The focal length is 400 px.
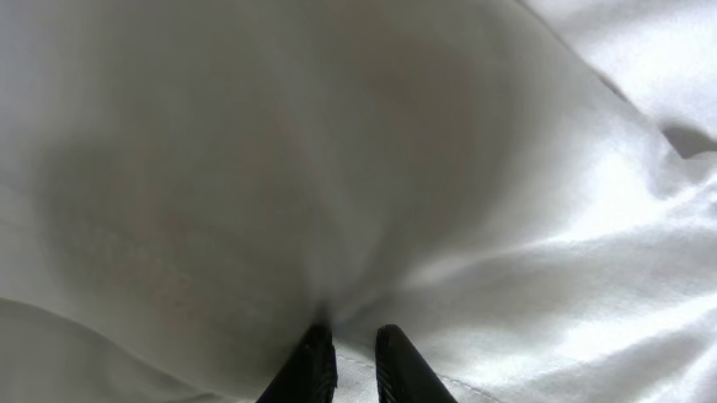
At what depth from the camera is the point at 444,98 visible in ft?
0.305

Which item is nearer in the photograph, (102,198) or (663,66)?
(102,198)

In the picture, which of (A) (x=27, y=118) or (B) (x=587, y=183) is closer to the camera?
(A) (x=27, y=118)

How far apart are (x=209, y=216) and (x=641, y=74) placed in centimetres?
11.2

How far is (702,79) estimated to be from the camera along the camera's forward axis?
0.107m

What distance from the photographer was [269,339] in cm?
9.5

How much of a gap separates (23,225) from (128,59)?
0.039m

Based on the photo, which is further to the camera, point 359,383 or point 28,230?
point 359,383

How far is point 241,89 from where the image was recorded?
0.083m

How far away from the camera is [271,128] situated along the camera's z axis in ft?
0.281

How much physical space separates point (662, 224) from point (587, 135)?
4.0 cm

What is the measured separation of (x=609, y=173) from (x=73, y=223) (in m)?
0.129

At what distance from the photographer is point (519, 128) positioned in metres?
0.099

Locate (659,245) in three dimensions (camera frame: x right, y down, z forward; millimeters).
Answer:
(89, 13, 117)

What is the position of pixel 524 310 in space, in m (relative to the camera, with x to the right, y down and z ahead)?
(0.046, 0.030, 0.111)

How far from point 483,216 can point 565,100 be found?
3.5 cm

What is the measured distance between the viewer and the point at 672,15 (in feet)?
0.330

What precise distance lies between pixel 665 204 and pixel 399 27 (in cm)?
9.2

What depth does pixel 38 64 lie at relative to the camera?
2.89 inches

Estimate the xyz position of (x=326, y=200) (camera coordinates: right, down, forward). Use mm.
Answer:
(-7, 0, 92)

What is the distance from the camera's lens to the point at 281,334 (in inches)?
3.77
